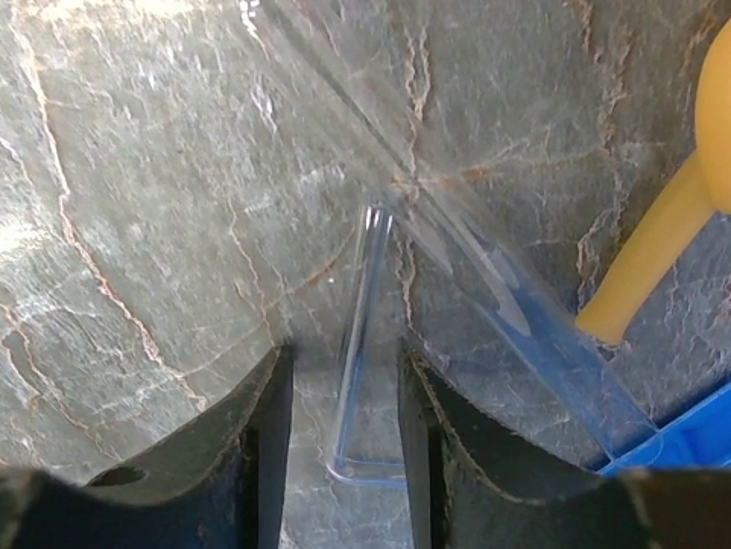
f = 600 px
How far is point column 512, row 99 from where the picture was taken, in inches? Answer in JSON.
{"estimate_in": 4.3}
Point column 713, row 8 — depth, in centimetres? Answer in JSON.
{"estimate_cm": 10.0}
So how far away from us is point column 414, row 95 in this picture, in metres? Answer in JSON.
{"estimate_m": 0.110}
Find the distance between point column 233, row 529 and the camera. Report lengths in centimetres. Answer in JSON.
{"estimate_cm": 6.7}
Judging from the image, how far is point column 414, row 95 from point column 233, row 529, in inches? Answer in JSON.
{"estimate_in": 3.1}
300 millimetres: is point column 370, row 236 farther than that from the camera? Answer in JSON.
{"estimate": false}
